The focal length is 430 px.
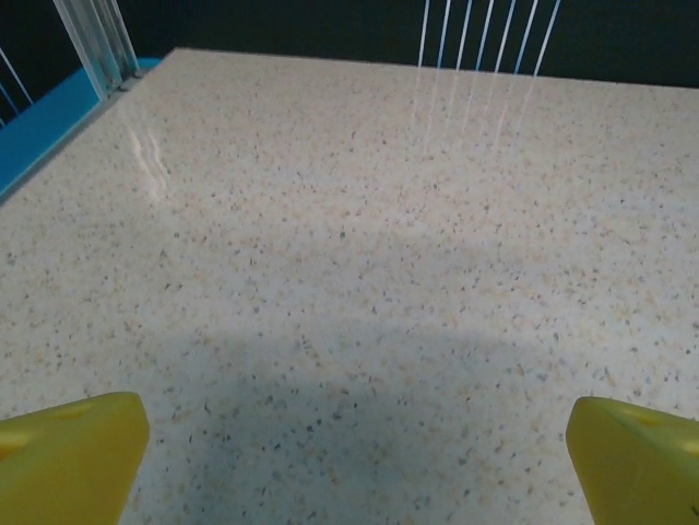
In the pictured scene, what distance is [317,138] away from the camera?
325mm

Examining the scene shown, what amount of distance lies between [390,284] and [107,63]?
0.397 metres

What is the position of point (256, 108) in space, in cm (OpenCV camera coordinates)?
(-7.8, -12.8, 35.6)

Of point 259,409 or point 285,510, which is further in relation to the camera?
point 259,409

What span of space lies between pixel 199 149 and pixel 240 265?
0.414 ft

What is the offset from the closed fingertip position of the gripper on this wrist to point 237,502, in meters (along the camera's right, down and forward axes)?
(-0.043, 0.055, 0.064)

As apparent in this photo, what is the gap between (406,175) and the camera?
294mm

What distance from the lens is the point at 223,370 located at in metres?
0.194

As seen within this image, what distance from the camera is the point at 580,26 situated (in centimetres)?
37.1

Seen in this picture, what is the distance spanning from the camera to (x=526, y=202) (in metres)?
0.275

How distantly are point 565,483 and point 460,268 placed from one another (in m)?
0.113

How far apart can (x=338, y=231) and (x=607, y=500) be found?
0.644 ft

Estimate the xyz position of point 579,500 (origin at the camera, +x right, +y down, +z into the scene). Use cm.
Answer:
(8.7, 9.0, 15.8)

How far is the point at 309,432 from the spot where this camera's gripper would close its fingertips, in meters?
0.091

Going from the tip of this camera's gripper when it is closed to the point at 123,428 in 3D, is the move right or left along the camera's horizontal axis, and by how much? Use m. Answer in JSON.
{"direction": "left", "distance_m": 0.047}

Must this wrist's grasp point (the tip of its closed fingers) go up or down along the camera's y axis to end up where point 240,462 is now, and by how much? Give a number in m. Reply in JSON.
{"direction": "down", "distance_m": 0.045}

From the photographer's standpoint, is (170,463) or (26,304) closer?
(170,463)

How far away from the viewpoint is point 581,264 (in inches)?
9.43

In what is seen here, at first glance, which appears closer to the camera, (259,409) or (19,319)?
(259,409)

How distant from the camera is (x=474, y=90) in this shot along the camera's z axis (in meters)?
0.381

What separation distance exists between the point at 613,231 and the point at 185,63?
402mm

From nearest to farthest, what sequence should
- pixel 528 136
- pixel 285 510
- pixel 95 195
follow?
1. pixel 285 510
2. pixel 95 195
3. pixel 528 136

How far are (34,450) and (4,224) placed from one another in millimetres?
258

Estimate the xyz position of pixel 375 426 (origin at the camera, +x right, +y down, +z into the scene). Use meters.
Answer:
(0.011, 0.068, 0.177)

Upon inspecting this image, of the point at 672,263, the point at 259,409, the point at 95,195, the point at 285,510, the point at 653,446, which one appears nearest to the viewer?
the point at 653,446

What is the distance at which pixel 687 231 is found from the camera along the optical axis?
25.8 centimetres

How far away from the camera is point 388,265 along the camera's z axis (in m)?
0.238
